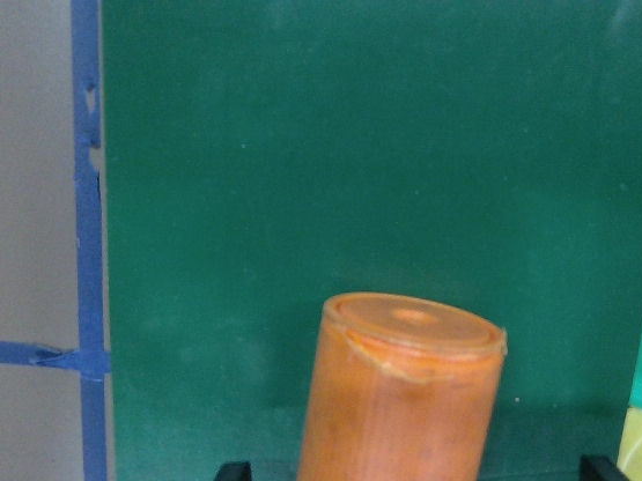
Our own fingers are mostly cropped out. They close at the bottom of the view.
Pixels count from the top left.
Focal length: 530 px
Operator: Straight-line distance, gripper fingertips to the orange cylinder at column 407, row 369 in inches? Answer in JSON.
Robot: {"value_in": 2.0}
